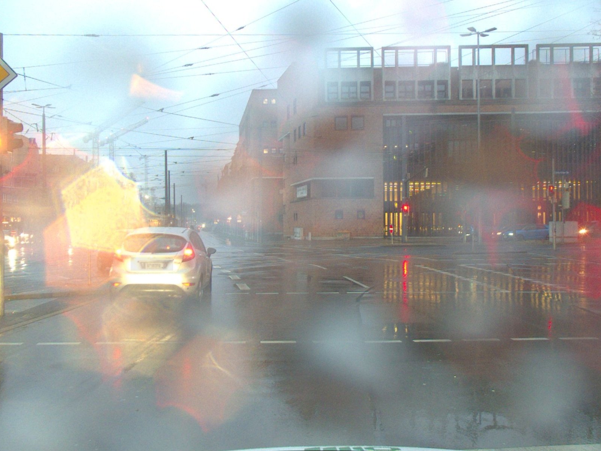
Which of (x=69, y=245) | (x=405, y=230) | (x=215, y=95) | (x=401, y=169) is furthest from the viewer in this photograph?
(x=401, y=169)

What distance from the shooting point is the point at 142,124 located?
11.2 m

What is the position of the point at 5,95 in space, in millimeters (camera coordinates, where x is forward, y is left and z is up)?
(10408, 4977, 2097)

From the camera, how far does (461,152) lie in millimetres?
41826

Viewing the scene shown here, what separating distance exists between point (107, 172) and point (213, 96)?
10.6 metres

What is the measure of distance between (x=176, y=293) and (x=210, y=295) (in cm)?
60

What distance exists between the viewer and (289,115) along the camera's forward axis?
7895 centimetres

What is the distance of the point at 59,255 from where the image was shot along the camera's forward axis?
11.0 meters

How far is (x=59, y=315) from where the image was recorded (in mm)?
10324

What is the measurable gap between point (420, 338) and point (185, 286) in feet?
14.8

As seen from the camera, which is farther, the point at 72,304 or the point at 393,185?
the point at 393,185

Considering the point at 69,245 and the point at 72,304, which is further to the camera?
the point at 72,304

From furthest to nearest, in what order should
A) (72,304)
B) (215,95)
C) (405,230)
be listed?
(405,230)
(215,95)
(72,304)

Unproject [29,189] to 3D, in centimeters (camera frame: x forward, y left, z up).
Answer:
(1075, 472, 60)

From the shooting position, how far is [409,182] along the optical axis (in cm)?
5789

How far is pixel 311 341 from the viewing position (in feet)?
26.1

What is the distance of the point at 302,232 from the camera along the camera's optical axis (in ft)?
233

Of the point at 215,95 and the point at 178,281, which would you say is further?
the point at 215,95

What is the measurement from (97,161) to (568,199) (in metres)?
38.0

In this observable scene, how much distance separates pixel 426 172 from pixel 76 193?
1725 inches

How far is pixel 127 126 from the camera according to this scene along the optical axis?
10976mm

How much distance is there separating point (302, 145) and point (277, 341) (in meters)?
65.0

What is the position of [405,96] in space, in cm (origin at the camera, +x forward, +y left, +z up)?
(6628, -1152, 1357)
